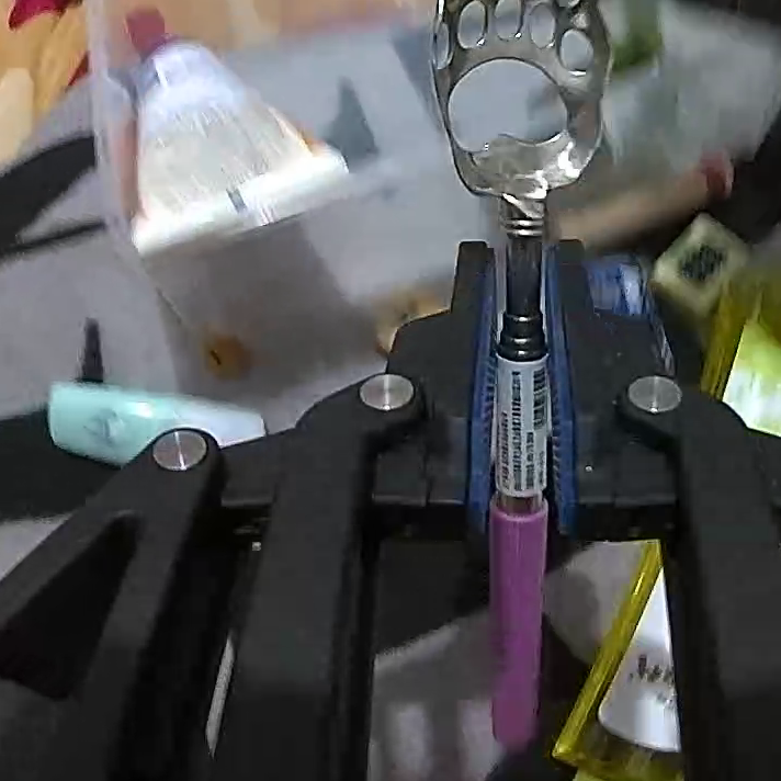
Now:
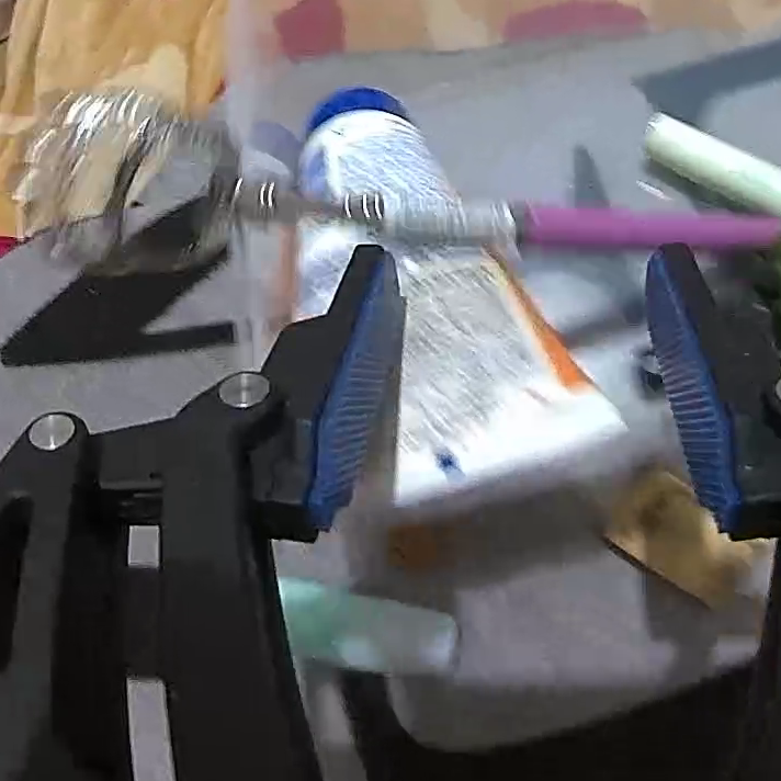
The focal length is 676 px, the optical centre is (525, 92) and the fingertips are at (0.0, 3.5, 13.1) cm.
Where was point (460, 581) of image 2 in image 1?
[264, 388]
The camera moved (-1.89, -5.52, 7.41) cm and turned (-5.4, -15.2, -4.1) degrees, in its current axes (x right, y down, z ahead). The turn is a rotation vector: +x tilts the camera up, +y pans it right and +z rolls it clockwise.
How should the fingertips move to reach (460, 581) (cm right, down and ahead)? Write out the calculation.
In image 1: (264, 388)
Lens distortion: too large to triangulate
Depth by eye ≈ 14.3 cm
Right of the camera ≈ -1.7 cm
Down from the camera ≈ 12.9 cm
Offset = (right, down, depth) - fingertips = (-1.7, 12.9, 14.3) - (0.0, 3.5, 13.1) = (-1.7, 9.4, 1.2) cm
Would closing now pinch that exact spot? no
